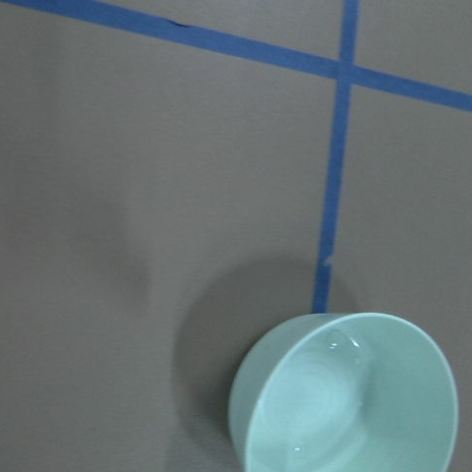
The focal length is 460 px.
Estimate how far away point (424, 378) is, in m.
0.24
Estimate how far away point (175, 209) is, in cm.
22.9
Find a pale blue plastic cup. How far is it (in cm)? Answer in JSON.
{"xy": [336, 392], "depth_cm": 26.2}
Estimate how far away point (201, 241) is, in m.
0.23
